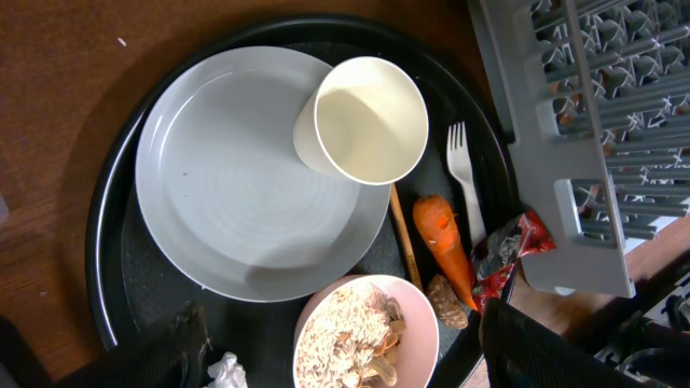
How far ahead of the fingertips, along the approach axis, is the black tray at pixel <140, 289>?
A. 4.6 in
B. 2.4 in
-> A. 4.6 in
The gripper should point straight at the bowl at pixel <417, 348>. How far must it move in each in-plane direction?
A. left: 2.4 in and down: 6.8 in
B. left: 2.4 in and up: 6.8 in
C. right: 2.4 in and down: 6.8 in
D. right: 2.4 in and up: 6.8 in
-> C. right: 2.4 in and down: 6.8 in
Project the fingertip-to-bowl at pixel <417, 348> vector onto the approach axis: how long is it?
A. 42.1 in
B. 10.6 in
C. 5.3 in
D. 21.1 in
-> C. 5.3 in
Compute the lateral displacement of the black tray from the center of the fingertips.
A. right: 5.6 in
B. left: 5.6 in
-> B. left: 5.6 in
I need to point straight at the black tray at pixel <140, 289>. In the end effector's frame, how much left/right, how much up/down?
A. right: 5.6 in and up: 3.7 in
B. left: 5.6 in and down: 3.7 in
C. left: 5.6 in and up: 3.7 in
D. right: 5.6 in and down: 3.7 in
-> B. left: 5.6 in and down: 3.7 in
